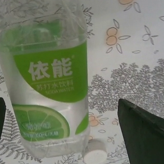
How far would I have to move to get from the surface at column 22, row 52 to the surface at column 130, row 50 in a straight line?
Approx. 4.3 in
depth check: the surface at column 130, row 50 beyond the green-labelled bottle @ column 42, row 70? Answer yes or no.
Yes
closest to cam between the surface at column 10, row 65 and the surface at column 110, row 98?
The surface at column 10, row 65
